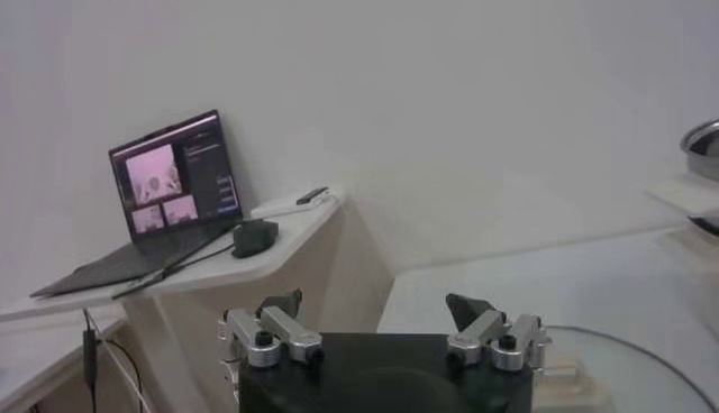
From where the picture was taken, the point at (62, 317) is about 1.26 m away.
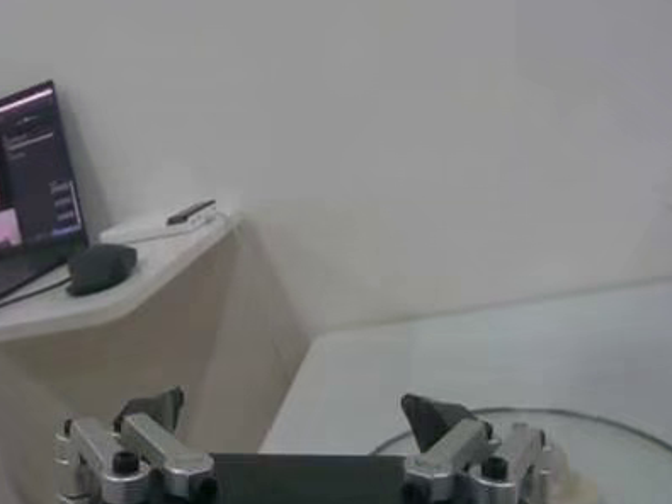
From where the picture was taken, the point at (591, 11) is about 0.65 m away.
